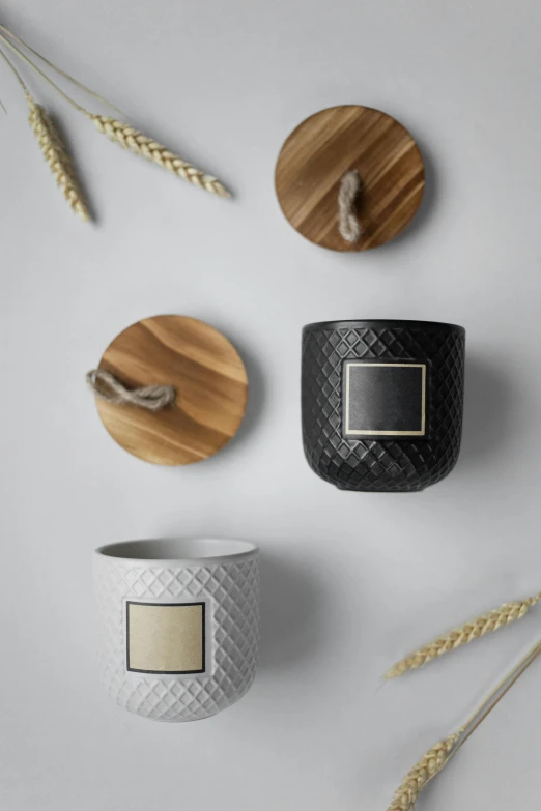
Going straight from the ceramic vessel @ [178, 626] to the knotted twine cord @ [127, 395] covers 13 cm.
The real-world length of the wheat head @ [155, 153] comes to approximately 9 cm.
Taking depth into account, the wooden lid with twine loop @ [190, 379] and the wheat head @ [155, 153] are 13 cm apart.
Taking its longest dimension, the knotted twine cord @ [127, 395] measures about 5 cm.
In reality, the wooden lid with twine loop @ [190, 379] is 9 cm wide.
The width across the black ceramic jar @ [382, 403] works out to 9 cm.
